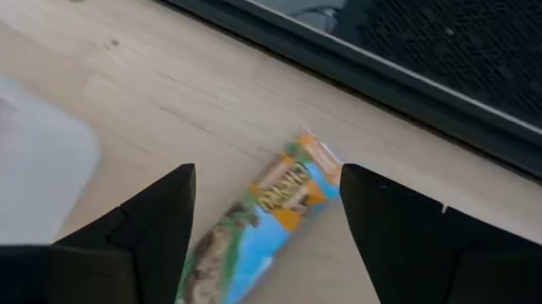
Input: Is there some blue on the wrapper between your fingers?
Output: Yes, part of the wrapper is light blue.
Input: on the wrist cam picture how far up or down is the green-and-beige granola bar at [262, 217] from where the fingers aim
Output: 2.3 inches down.
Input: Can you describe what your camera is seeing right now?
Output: You are looking down at a pale wooden surface with a colourful wrapped bar lying near your two black gripper fingers. A whitish object with a rounded corner is partly visible on the left. A dark-edged object with a black textured area fills the upper right.
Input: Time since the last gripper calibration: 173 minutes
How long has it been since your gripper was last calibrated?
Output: 173 minutes
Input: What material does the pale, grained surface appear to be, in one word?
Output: Wood
